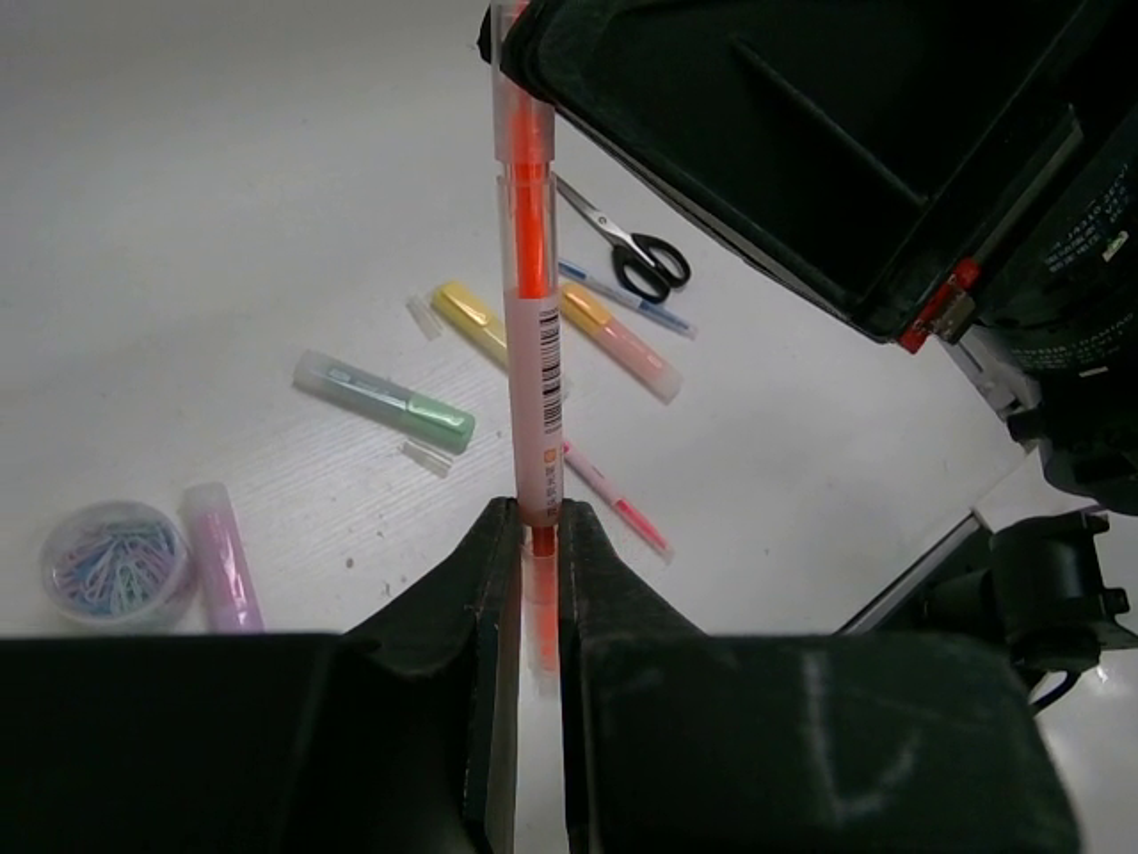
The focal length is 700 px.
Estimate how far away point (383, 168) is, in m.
0.53
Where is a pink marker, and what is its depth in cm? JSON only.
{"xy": [216, 541], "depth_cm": 37.8}
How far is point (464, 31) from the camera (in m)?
0.63
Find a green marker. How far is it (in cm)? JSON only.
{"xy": [326, 378], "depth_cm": 44.0}
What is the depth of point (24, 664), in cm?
3.3
